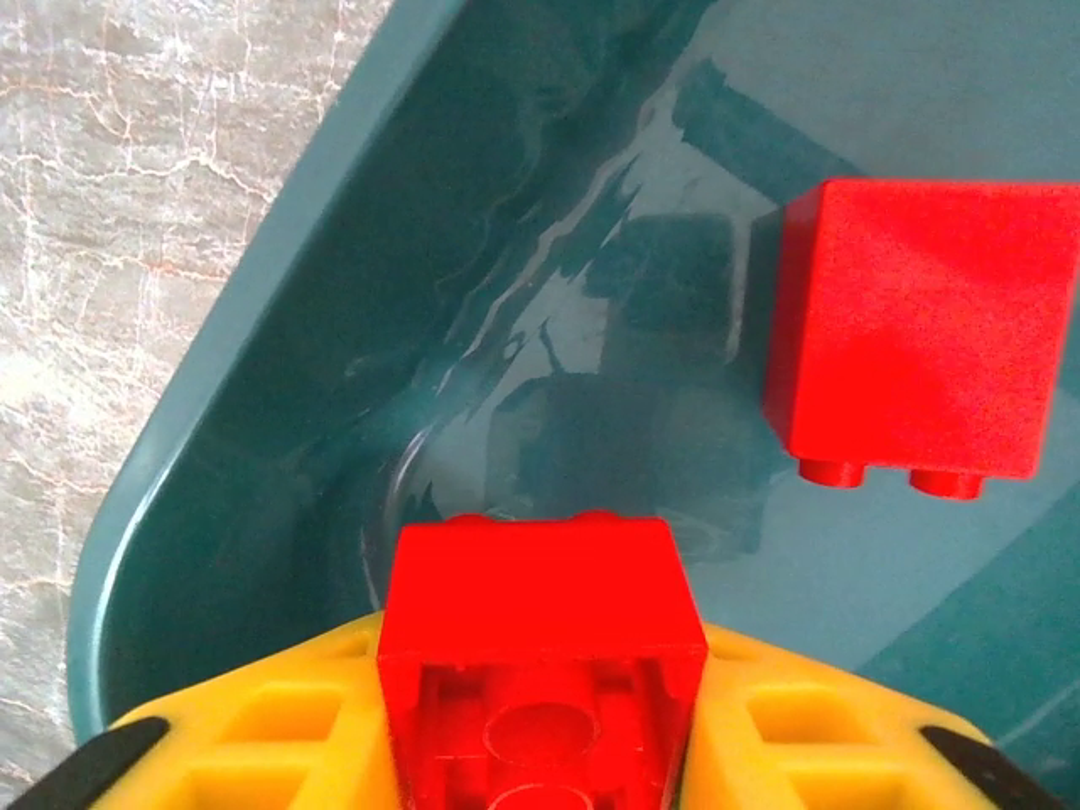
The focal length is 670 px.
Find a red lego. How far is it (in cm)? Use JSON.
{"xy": [540, 616], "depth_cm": 6.9}
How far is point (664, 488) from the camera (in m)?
0.129
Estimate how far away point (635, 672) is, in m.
0.072
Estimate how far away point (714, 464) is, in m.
0.127
